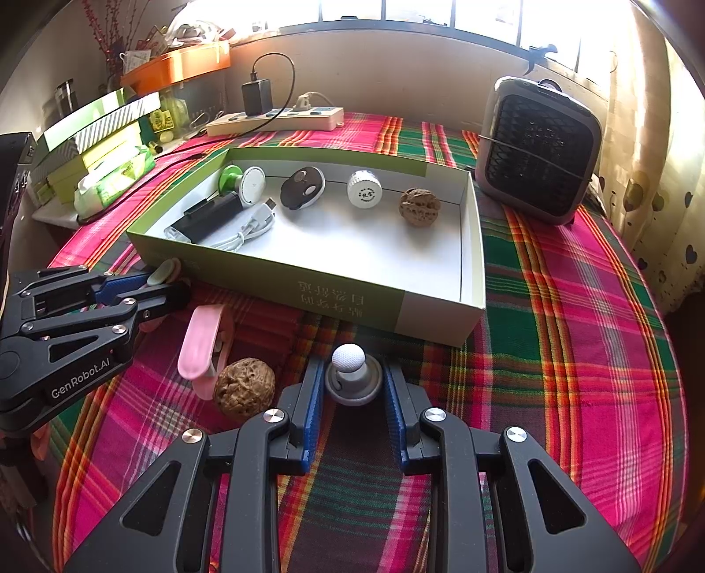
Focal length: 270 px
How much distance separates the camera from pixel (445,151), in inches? 12.7in
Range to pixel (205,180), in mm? 219mm
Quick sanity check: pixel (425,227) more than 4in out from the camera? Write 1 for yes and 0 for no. 1
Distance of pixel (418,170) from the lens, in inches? 8.1in
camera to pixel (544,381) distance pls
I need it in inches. 4.7in
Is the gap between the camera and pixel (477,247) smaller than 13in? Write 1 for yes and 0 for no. 1
